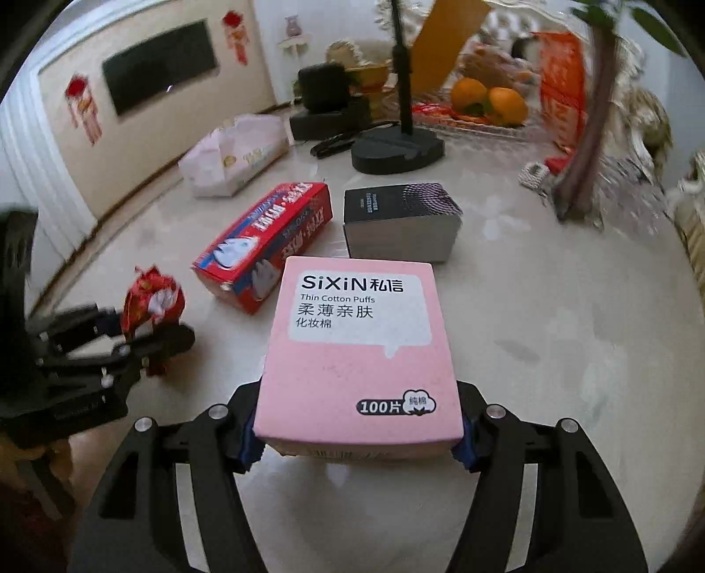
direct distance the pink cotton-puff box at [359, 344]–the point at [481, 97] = 43.7 cm
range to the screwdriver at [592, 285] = Not in the image
